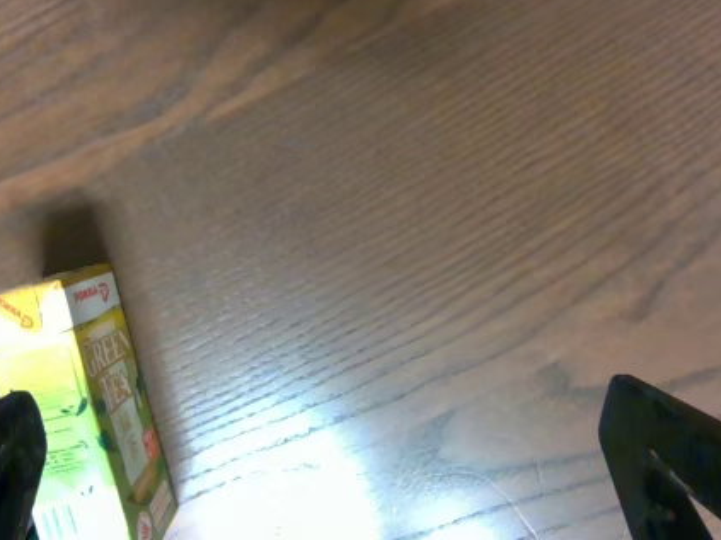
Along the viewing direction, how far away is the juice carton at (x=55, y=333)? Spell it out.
twenty-two centimetres
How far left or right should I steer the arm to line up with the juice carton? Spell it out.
ten centimetres to the left
